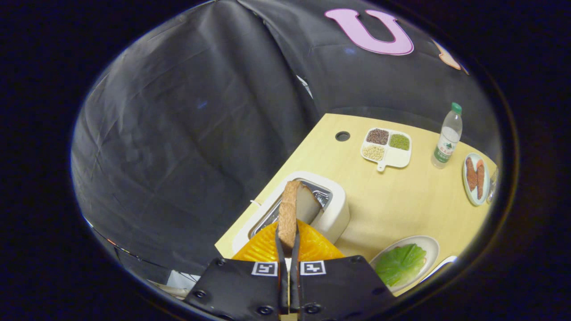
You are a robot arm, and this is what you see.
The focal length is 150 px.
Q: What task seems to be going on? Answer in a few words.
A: Handling bread at a toaster
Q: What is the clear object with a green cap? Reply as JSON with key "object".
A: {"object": "bottle"}
Q: Which has the larger depth value, the white toaster at pixel [332, 210] or the spot at [364, 67]?
A: The spot at [364, 67].
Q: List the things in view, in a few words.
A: Gripper, bread, toaster, table, bottle, divided tray, plates of food, dark curtain, pink letter U
